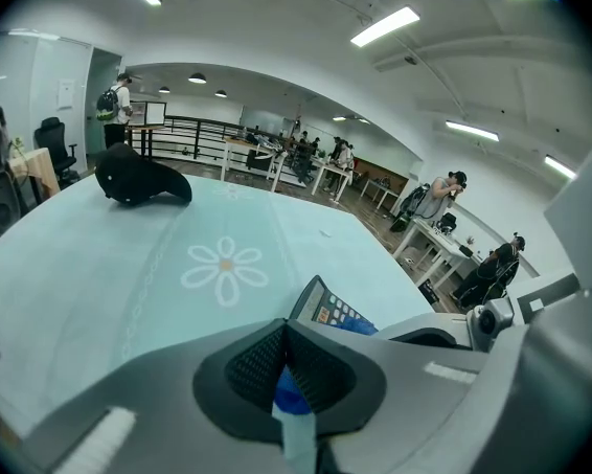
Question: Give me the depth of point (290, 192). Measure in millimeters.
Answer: 3199 mm

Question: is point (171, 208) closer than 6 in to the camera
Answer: no

